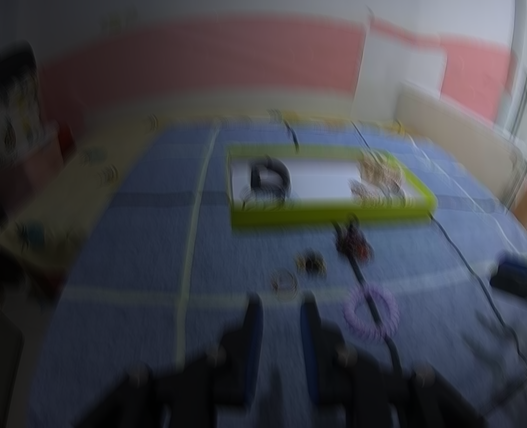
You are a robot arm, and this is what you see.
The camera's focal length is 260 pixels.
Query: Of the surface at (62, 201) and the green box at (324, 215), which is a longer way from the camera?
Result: The surface at (62, 201).
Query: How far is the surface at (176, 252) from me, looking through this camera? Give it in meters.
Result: 0.245 metres.
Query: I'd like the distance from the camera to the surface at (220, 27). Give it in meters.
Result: 1.135 metres.
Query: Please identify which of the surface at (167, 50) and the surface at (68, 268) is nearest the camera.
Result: The surface at (68, 268).
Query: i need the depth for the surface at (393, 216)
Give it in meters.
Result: 0.296 metres.
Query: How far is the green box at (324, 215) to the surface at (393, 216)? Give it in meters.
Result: 0.097 metres.
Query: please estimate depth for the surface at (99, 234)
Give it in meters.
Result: 0.260 metres.
